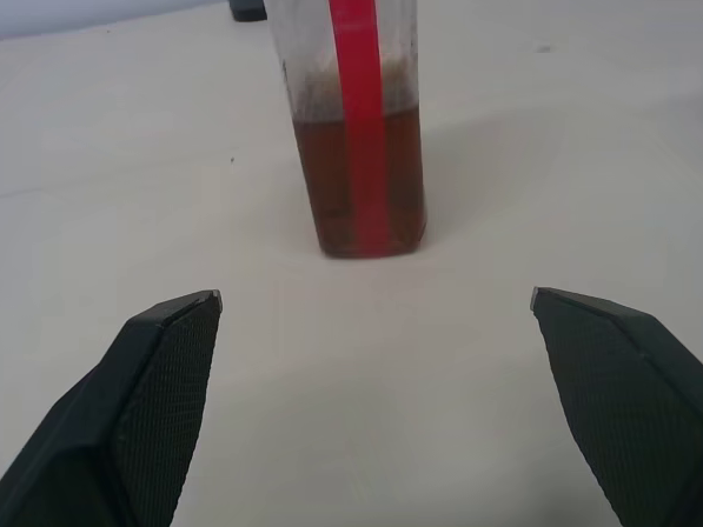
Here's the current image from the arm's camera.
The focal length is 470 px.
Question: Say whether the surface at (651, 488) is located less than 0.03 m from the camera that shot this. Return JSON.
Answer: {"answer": false}

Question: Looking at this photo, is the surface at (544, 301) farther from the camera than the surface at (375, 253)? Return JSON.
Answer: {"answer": false}

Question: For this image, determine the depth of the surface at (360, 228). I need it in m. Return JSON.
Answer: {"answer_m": 0.174}

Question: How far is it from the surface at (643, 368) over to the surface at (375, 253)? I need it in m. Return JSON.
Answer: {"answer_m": 0.118}

